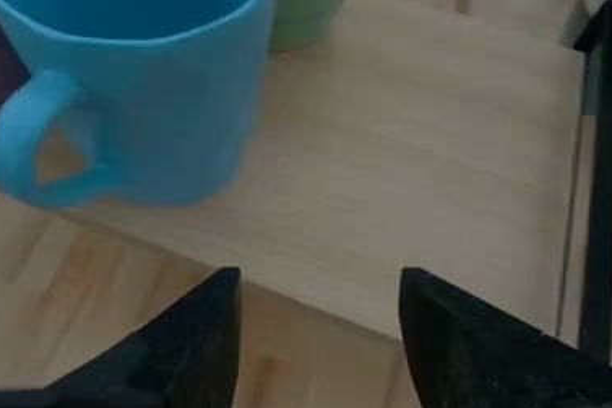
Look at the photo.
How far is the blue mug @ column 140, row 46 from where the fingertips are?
The gap from the gripper tips to the blue mug @ column 140, row 46 is around 78 millimetres.

